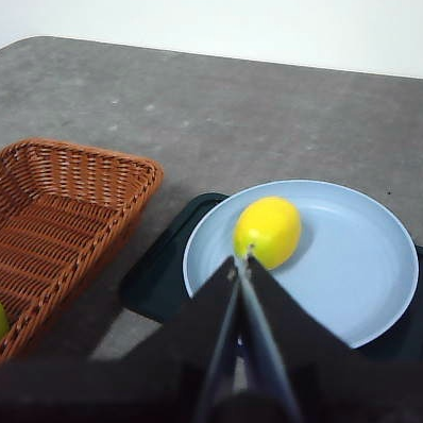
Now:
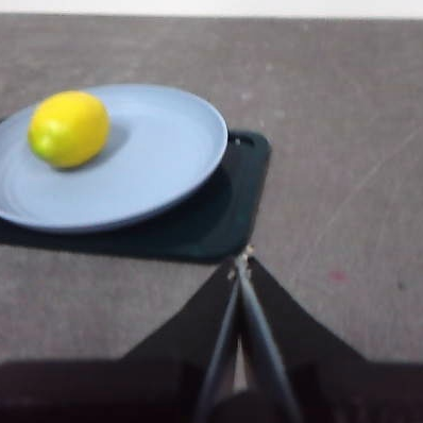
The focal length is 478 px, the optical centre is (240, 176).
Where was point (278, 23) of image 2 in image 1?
out of view
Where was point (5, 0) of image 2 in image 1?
[197, 43]
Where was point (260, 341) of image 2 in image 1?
on the gripper
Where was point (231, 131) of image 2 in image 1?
[415, 245]
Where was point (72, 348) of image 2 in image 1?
out of view
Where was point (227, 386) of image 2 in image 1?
on the gripper
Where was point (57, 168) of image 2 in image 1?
hidden
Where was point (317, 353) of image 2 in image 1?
on the gripper
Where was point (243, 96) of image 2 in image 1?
out of view
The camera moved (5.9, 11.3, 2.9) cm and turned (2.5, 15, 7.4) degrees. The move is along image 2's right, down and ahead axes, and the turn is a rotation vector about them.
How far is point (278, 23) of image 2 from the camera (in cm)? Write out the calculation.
Same point in image 1: out of view, so can't triangulate
Estimated depth ≈ 70.7 cm
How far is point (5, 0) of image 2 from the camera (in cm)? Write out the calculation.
Same point in image 1: (197, 43)
Lens distortion: small
With the camera's turn undone = (197, 43) rotated by (-2.5, -15, -7.4) degrees = (49, 73)
Disparity in y = 73 - 0 = 73 px
Pixels from centre = 73 - 176 = -103 px
Depth = (focal length * move down - pixels from centre * move ahead) / disparity = (478 * 11.3 - (-103) * 2.9) / 73 = (5401.4 - (-298.7)) / 73 = 5700.1 / 73 = 78.1 cm
